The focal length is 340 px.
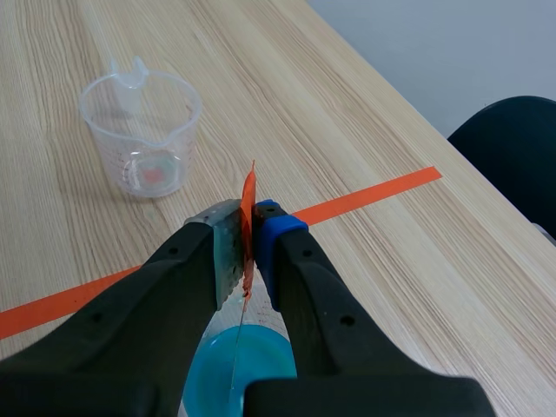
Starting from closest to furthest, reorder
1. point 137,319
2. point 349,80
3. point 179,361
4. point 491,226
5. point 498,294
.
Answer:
1. point 137,319
2. point 179,361
3. point 498,294
4. point 491,226
5. point 349,80

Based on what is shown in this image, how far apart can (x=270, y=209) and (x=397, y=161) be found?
357 mm

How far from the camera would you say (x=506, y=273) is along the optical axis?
36.5 cm

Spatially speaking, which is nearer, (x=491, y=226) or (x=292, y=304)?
(x=292, y=304)

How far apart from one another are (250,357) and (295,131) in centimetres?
27.5

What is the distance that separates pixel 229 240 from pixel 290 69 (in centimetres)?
45.1

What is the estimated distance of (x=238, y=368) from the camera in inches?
9.47

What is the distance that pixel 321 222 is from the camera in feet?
1.157

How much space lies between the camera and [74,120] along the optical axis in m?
0.365

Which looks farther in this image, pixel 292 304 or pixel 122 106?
pixel 122 106

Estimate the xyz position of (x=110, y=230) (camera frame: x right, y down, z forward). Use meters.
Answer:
(-0.153, 0.021, 0.300)

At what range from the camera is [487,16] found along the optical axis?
77.2cm

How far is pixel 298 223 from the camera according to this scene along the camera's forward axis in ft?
0.338

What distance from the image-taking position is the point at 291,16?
1.993ft

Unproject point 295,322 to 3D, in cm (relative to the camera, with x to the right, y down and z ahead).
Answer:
(0.3, 2.9, 8.6)

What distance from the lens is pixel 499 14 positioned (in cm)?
76.5
